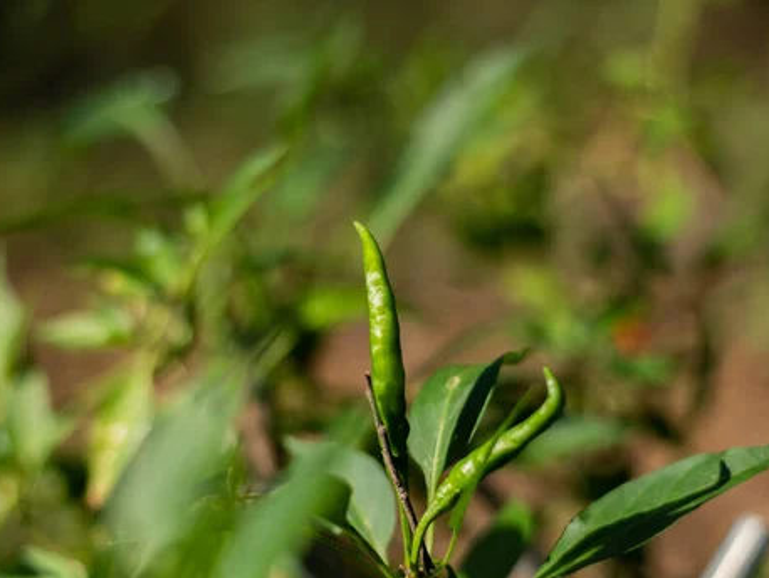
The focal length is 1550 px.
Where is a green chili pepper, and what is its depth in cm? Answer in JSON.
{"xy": [385, 346], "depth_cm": 37.4}
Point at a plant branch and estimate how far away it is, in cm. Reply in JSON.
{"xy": [395, 474], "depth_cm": 37.4}
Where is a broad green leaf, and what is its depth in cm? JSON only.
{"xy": [652, 504], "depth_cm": 38.6}
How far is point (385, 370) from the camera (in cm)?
37.5
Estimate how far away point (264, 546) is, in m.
0.30
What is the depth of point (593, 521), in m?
0.40
